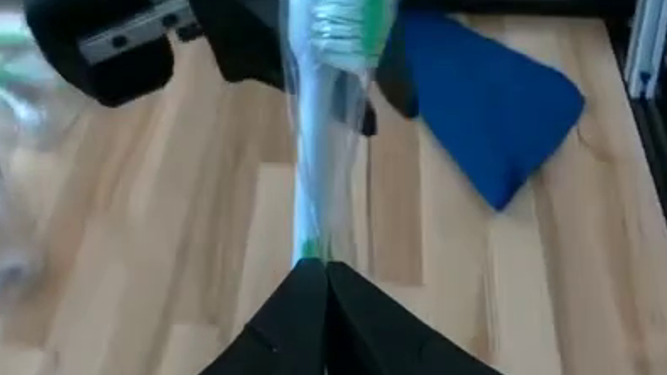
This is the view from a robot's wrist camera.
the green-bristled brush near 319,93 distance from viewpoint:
11.1 cm.
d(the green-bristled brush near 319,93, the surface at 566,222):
38.2 cm.
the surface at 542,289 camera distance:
41.1 cm.
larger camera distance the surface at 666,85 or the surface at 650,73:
The surface at 666,85.
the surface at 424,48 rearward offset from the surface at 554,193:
8.9 cm.
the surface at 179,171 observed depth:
46.2 cm.
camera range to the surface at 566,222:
44.4 cm.
